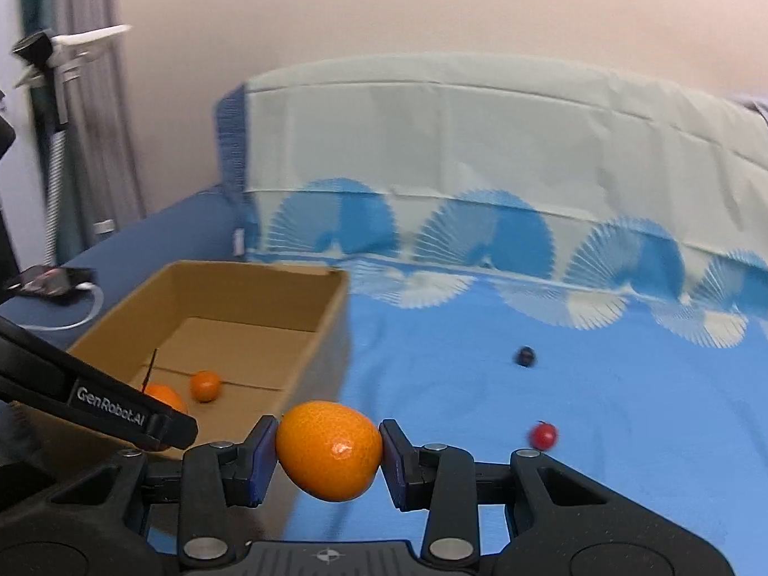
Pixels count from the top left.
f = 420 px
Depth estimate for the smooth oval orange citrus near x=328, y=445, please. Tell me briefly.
Close to 0.118 m.
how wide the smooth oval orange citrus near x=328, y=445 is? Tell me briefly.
The smooth oval orange citrus near x=328, y=445: about 0.033 m.
